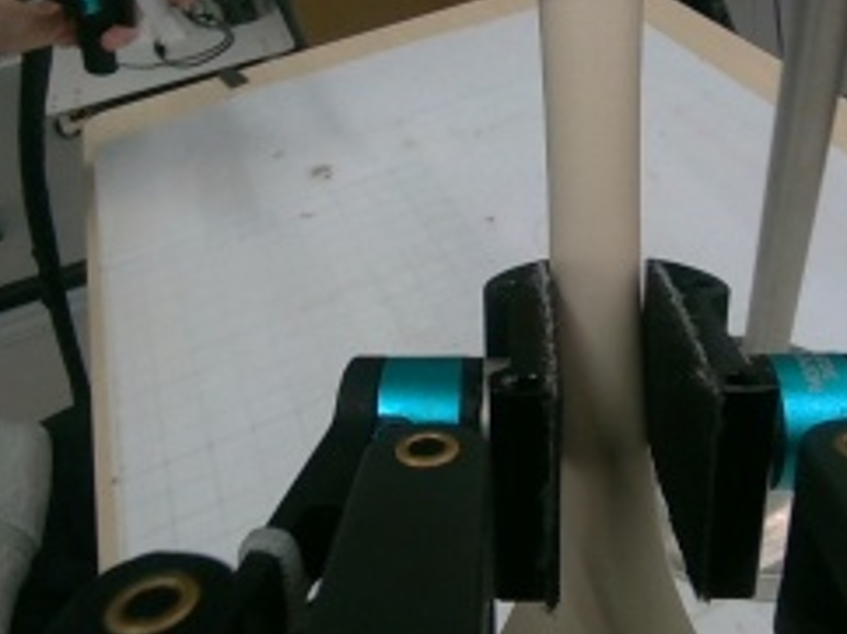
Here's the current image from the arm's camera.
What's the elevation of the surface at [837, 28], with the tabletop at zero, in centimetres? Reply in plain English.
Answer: It's 21 cm up.
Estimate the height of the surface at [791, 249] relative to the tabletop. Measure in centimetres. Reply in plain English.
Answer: It's 13 cm up.
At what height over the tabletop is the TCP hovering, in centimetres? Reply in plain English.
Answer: I'd estimate 23 cm.
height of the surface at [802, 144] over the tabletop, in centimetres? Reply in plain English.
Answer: It's 17 cm up.
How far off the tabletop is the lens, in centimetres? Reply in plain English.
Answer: It's 31 cm up.
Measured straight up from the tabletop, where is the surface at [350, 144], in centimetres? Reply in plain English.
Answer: It's 0 cm up.
